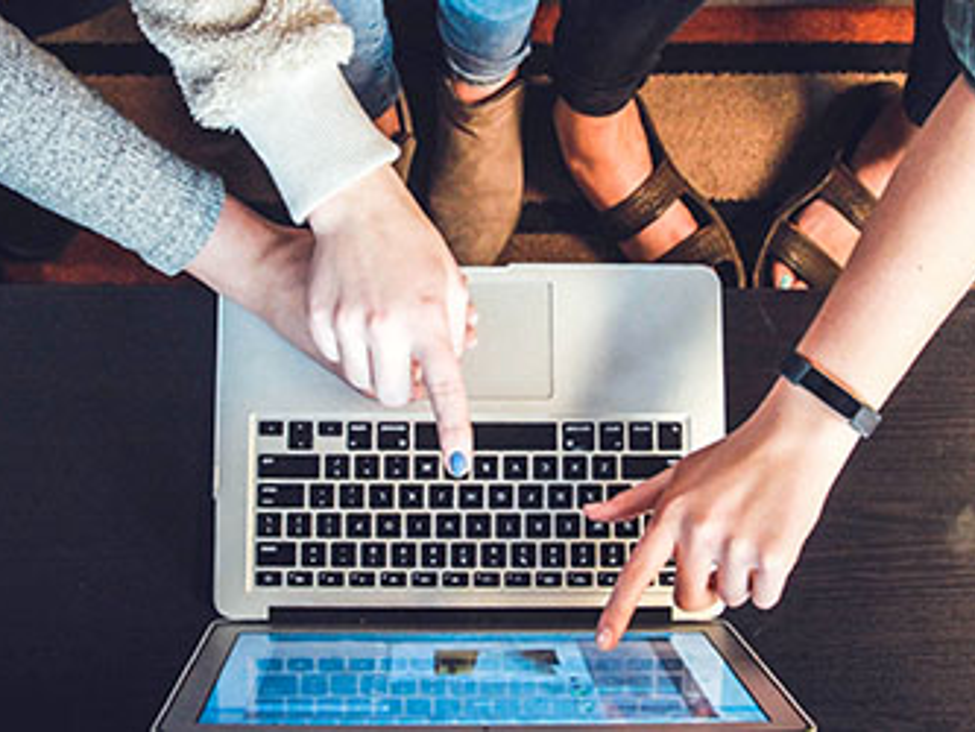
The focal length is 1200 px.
How much does the laptop keyboard measure along its longest side?

26.8 centimetres

What's the distance from my viewpoint to the laptop keyboard?

74.5 centimetres

Length of the laptop hinge?

24.9 centimetres

Who's farther from the camera here, the laptop hinge or the brown leather sandal at (827, 191)?

the brown leather sandal

